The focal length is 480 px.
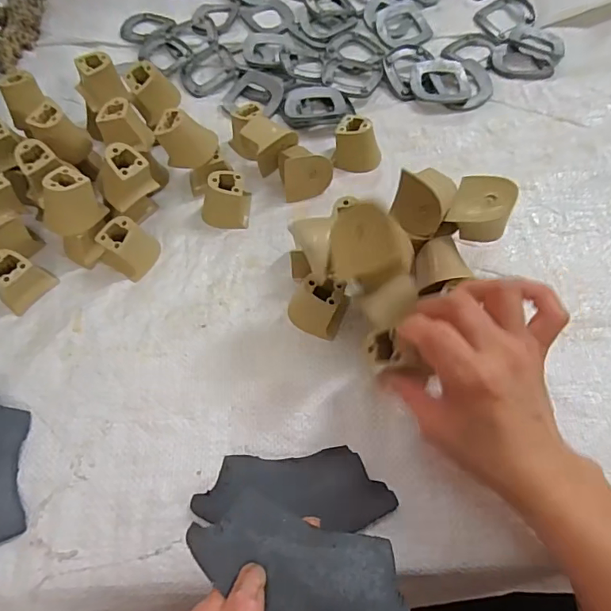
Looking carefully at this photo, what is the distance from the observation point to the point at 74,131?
43.7 cm

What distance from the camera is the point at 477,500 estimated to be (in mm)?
309

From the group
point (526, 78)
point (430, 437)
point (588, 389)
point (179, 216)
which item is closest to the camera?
point (430, 437)

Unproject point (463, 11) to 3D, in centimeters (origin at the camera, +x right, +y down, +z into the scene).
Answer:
(18.8, -35.2, 59.9)

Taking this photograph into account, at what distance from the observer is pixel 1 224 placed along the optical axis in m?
0.399

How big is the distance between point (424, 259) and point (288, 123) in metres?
0.221

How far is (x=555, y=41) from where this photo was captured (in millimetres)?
565

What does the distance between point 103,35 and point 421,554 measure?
67.9 cm

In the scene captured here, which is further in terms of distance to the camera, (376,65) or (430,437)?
(376,65)

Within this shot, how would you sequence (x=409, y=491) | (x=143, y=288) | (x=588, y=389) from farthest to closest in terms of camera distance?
(x=143, y=288) > (x=588, y=389) > (x=409, y=491)

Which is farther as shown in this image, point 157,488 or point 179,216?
point 179,216

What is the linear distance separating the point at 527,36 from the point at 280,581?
610mm

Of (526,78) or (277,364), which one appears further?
(526,78)

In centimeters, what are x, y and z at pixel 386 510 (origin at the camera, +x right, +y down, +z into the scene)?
(5.2, 13.3, 30.6)

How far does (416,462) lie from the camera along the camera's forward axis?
32.3 cm

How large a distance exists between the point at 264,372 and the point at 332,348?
56 mm

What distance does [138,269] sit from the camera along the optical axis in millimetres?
410

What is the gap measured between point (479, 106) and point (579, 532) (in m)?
0.422

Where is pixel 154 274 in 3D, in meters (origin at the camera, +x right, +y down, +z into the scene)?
(-0.133, -0.027, 0.416)

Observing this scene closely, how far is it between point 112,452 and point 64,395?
0.063 meters

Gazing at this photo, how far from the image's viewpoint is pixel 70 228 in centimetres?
40.1

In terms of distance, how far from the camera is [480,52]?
55.4 cm

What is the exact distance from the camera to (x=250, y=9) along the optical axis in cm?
60.7
